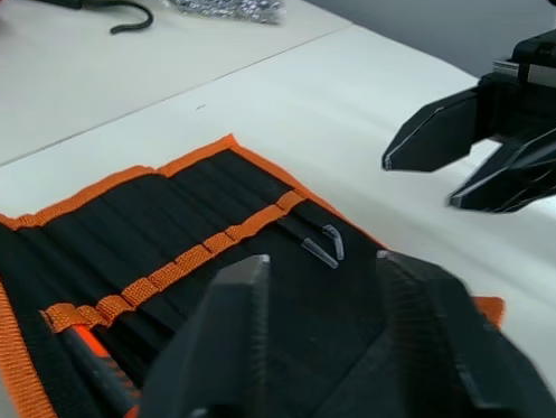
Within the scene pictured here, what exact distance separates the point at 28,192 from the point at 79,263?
0.058 metres

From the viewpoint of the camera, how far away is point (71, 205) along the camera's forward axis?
0.713 ft

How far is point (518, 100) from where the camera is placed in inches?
8.01

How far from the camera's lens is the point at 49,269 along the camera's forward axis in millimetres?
186

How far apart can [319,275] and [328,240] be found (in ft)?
0.095

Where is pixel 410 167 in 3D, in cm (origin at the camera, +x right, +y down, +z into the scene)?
(5.7, -1.8, 19.1)

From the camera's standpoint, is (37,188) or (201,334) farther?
(37,188)

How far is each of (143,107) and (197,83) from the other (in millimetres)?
68

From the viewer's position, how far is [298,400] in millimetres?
171

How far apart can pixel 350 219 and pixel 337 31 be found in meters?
0.415

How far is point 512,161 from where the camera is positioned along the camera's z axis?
14.7 centimetres

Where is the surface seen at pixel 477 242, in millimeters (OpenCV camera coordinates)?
(133, 22, 291)

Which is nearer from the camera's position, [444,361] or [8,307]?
[444,361]

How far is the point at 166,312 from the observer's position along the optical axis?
18.1cm

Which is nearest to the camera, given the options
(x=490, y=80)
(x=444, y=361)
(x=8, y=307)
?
(x=444, y=361)

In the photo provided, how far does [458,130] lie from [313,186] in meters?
0.107

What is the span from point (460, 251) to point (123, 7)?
40.9 cm

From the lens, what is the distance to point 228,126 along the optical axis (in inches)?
12.81

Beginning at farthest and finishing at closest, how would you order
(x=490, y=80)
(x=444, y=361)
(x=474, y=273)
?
(x=474, y=273)
(x=490, y=80)
(x=444, y=361)

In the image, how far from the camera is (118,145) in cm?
27.2

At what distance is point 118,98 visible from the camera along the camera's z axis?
0.317m

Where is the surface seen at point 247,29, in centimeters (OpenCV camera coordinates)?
(-3.5, -20.6, 51.4)

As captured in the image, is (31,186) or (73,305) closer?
(73,305)
